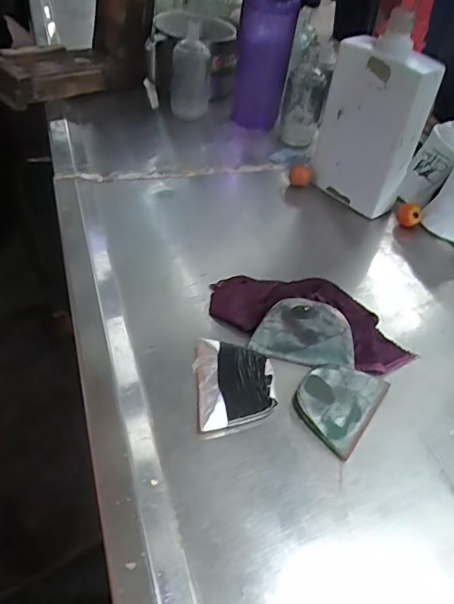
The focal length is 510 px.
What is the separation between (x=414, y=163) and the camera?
2.037 ft

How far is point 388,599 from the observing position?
30.6 centimetres

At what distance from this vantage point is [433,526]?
33.8cm

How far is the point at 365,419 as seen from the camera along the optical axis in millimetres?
391

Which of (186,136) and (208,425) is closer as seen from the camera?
(208,425)

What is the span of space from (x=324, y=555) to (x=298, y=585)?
26 millimetres

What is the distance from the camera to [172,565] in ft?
0.994

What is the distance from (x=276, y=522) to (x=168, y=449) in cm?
8.7

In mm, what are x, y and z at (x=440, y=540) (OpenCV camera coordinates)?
(140, 157, 333)

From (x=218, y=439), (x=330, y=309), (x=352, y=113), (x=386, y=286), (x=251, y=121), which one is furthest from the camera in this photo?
(x=251, y=121)

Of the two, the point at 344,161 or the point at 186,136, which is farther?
the point at 186,136

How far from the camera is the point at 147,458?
0.350 metres

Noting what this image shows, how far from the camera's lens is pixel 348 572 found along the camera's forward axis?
0.313m

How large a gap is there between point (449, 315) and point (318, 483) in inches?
9.38

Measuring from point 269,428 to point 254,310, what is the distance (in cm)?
11.2

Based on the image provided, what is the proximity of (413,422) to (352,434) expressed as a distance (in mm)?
56

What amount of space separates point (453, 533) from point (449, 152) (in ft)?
1.441

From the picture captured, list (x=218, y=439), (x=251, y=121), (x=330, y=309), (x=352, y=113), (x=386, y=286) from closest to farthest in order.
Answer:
(x=218, y=439) → (x=330, y=309) → (x=386, y=286) → (x=352, y=113) → (x=251, y=121)

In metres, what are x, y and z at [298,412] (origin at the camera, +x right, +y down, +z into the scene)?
(0.055, 0.084, 0.388)

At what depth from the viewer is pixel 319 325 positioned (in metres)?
0.428

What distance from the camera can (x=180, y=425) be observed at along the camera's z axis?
0.371 meters

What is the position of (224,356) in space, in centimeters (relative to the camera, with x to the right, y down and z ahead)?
(-0.2, 4.5, 41.6)

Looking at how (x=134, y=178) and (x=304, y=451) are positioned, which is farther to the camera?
(x=134, y=178)
